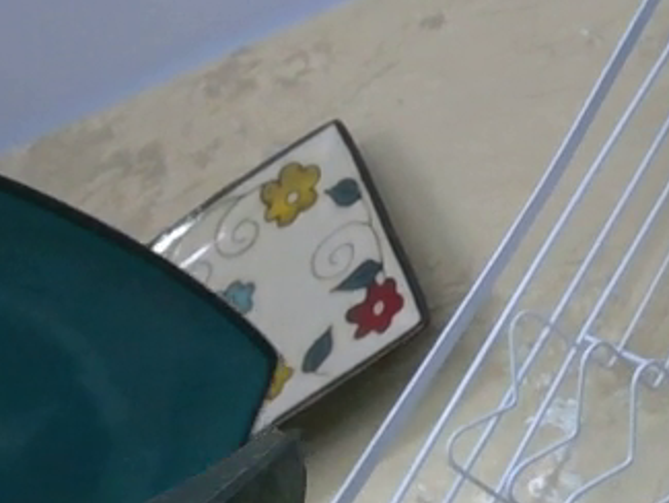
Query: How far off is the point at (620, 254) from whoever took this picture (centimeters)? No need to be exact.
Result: 50 centimeters
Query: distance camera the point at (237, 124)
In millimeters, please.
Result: 765 millimeters
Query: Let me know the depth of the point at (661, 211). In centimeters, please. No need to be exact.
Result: 50 centimeters
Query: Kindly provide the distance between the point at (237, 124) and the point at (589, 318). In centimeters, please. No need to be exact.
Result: 38 centimeters
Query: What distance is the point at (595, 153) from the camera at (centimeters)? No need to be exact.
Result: 55 centimeters
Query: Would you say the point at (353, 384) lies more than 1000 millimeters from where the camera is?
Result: no
